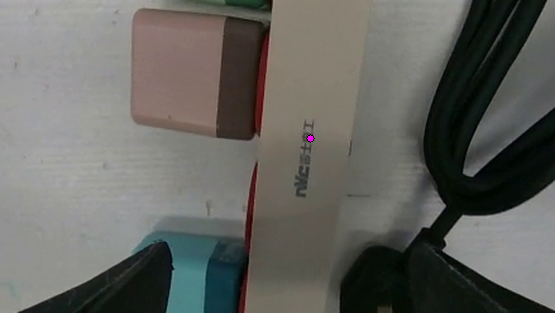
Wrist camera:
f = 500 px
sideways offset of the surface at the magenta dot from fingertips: 0.6 cm to the right
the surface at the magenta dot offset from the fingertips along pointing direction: 2.9 cm
